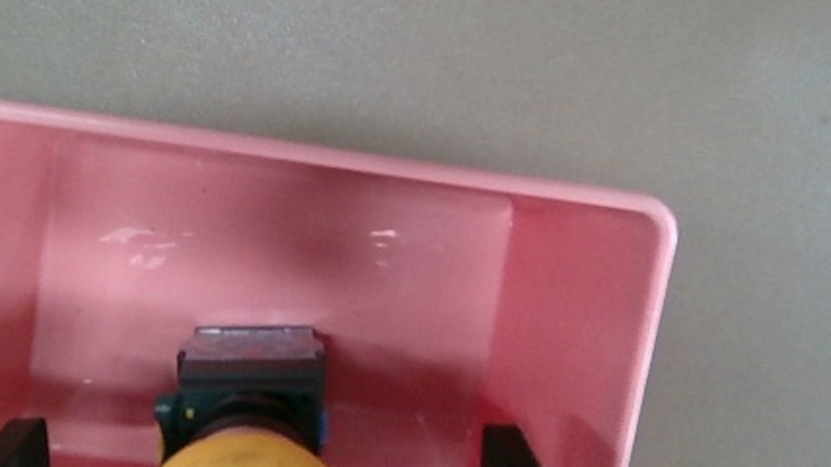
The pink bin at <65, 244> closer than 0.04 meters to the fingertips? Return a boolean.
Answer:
False
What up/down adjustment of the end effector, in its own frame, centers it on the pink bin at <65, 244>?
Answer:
Up 0.035 meters
